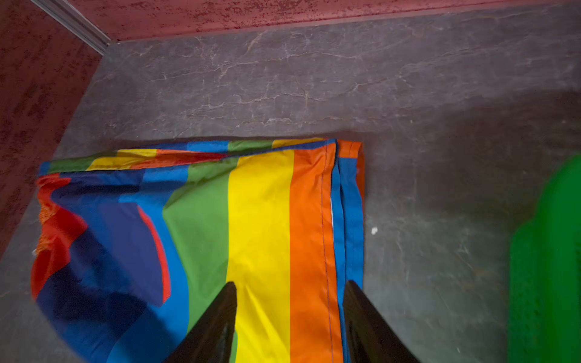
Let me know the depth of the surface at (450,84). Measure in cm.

Close to 24.2 centimetres.

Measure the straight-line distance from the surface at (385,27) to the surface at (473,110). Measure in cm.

Estimated: 16.0 centimetres.

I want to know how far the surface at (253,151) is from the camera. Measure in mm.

Depth: 284 millimetres.

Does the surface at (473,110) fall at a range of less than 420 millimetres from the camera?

yes

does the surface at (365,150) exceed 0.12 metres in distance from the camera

yes

